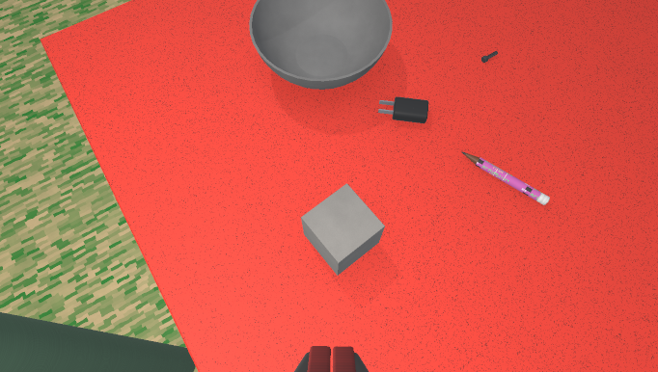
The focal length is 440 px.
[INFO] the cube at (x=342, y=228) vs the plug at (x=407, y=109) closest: the cube
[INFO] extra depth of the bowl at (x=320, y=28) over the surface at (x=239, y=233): 10.5 cm
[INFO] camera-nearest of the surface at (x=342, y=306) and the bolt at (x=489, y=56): the surface at (x=342, y=306)
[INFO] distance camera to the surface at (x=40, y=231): 135.2 cm
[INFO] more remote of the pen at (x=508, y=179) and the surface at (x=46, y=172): the surface at (x=46, y=172)
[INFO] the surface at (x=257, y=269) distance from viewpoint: 47.1 cm
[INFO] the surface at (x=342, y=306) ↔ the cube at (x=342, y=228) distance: 8.8 cm
